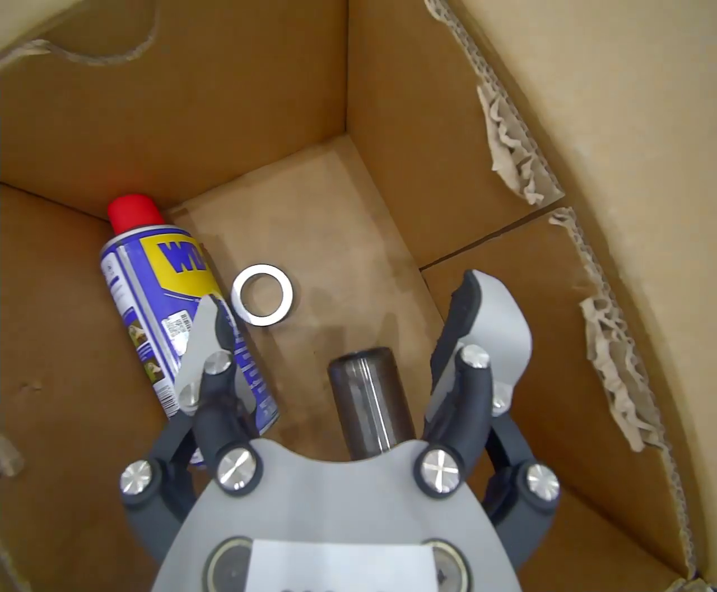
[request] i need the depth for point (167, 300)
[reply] Looks like 171 mm.
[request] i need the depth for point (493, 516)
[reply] Looks like 62 mm.
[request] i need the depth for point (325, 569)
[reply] Looks like 43 mm.
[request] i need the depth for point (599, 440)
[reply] Looks like 103 mm.
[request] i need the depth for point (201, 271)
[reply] Looks like 194 mm.
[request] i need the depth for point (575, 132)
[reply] Looks like 74 mm.
